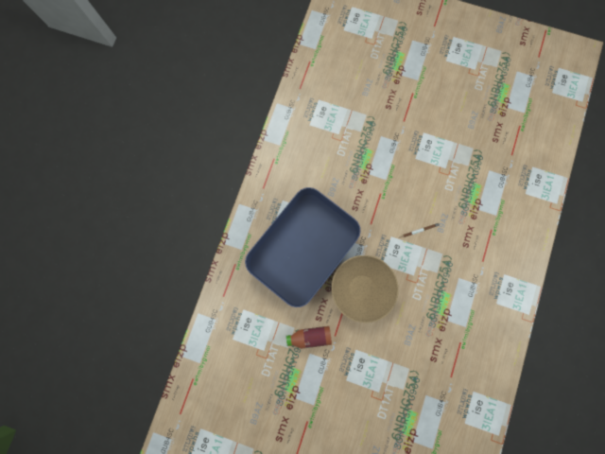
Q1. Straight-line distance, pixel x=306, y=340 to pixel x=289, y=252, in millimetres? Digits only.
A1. 257

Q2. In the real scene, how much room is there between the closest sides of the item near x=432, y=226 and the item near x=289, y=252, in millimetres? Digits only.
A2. 119

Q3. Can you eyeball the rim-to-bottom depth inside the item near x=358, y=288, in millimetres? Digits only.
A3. 59

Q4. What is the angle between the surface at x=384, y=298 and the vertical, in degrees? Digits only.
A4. 44

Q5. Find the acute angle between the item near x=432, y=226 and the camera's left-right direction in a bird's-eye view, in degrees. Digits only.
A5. 18

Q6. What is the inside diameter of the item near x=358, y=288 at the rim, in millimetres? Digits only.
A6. 177

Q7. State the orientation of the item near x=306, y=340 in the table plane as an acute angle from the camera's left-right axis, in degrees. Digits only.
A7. 7

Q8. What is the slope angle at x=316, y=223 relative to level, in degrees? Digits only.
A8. 0

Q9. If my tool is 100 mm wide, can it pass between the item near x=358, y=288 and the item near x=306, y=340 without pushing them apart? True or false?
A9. False

